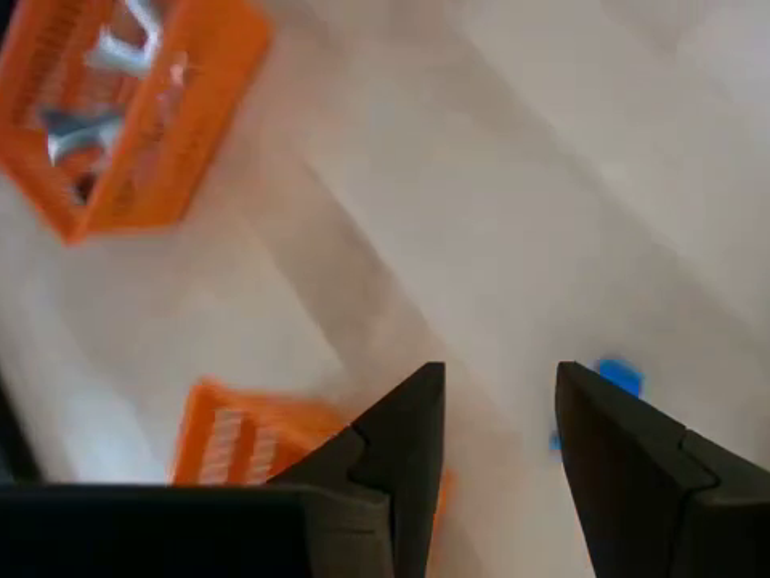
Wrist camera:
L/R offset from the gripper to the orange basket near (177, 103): left 14.7cm
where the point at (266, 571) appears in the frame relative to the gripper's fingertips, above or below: below
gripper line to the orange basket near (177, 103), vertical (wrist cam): up 5.7cm
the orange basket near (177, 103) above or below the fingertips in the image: above
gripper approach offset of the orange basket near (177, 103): 17.7cm
